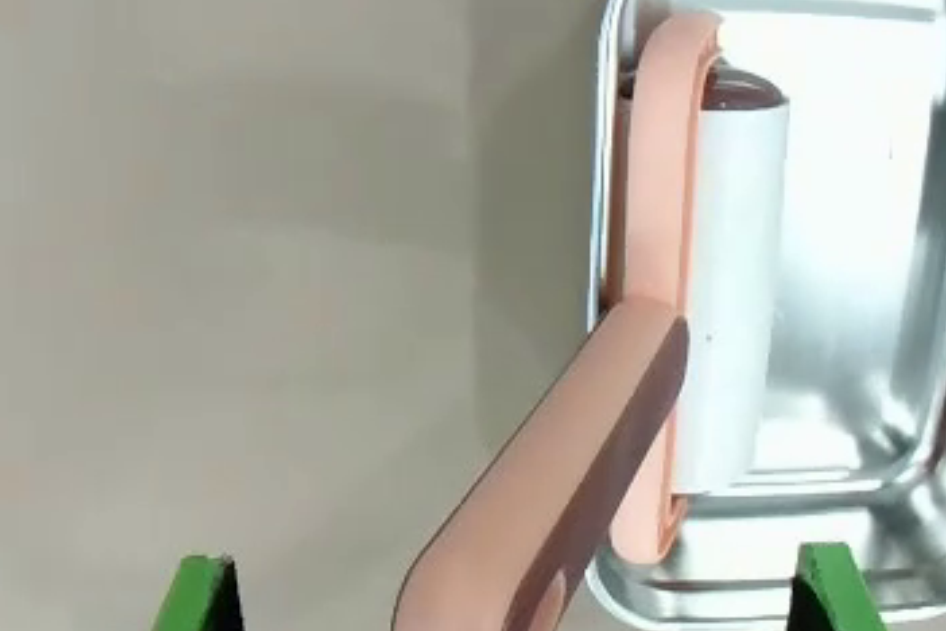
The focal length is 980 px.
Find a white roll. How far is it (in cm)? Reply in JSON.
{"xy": [739, 133], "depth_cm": 21.0}
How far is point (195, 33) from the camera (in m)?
0.244
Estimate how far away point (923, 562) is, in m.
0.263
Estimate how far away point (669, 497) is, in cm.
24.0
